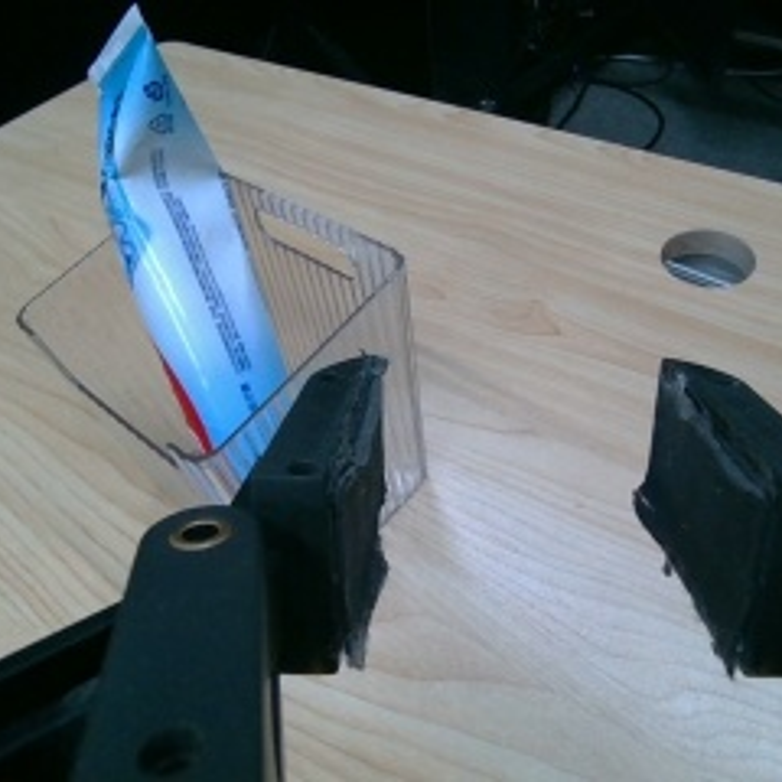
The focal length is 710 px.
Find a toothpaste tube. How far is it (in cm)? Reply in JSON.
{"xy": [177, 236], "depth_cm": 24.4}
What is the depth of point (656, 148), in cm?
162.6
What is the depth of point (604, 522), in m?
0.28
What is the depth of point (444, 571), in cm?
27.8
